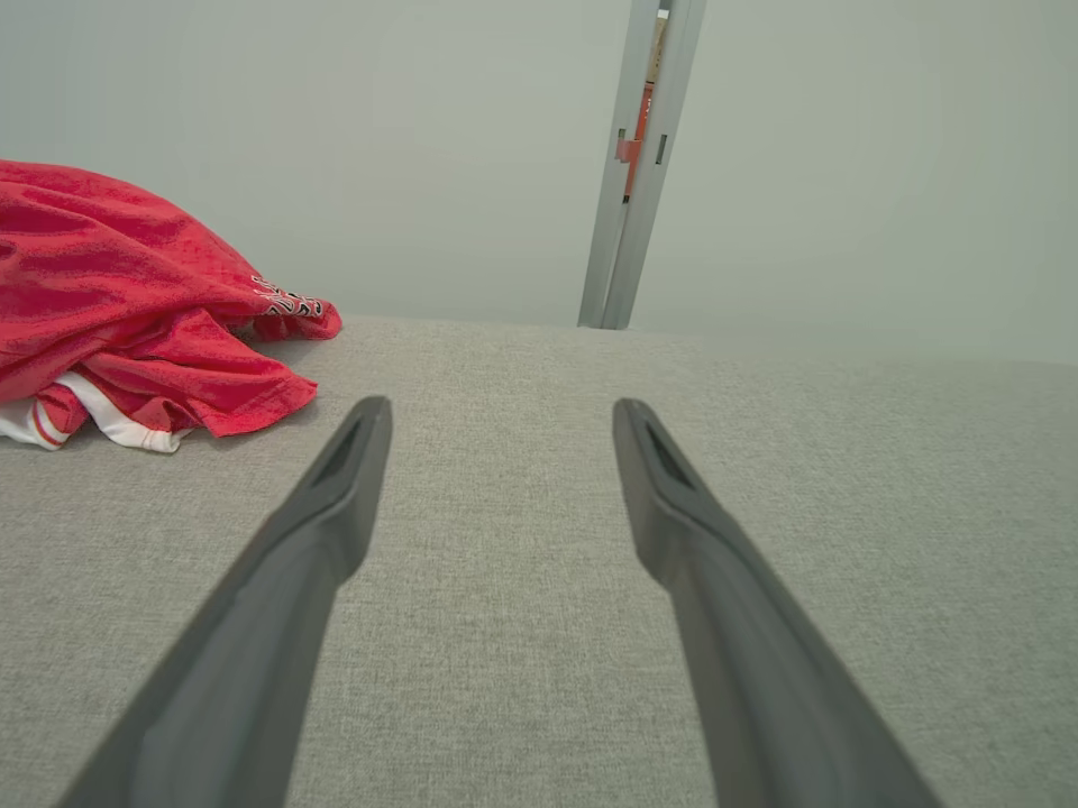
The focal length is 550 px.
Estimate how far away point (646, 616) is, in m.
0.224
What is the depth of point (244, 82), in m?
0.611
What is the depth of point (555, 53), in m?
0.615
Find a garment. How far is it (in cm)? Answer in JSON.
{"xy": [93, 292], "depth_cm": 26.8}
